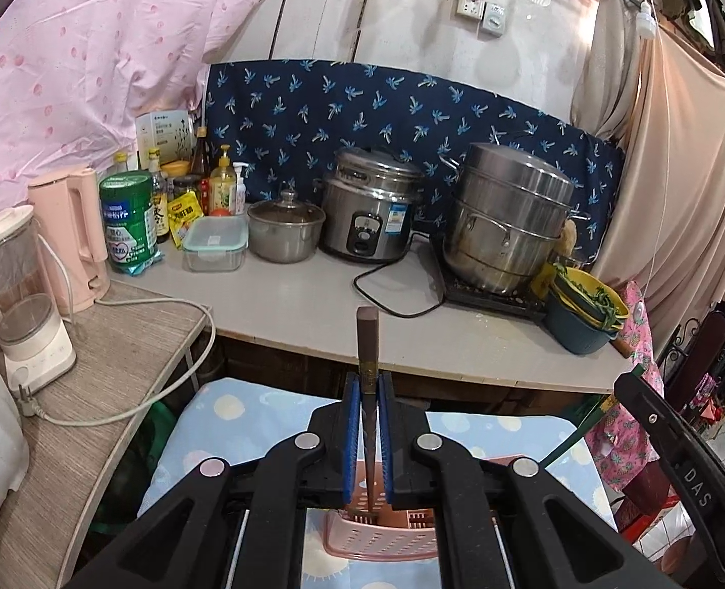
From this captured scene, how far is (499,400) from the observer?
715mm

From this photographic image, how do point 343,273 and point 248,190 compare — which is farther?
point 248,190

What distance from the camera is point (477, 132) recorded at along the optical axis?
2.629 ft

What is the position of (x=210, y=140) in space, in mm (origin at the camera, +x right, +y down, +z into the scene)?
(-517, -526, 871)

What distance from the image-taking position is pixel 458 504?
0.165 feet

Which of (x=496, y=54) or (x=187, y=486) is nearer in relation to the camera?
(x=187, y=486)

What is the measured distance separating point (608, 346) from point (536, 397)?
28.2 cm

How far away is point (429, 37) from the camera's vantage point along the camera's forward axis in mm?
740

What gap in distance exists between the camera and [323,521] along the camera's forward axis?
11.35 inches

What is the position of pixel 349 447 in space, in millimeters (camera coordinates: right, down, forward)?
(-4, 42, 77)

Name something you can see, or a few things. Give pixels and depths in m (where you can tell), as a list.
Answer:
- brown chopstick (367, 346)
- pink perforated utensil basket (382, 538): 0.201 m
- small lidded pot (285, 229): 0.661 m
- stacked steel steamer (509, 213): 0.574 m
- rice cooker (369, 207): 0.680 m
- grey countertop (316, 300): 0.610 m

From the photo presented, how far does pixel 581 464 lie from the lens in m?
0.377

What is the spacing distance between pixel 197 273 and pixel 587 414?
3.731ft

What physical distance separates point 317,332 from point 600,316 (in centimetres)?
59.1

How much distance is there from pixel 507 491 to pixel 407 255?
2.773 ft

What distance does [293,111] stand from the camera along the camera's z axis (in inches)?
32.47

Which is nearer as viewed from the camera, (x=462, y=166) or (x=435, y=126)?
(x=462, y=166)

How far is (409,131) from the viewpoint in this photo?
0.826 metres
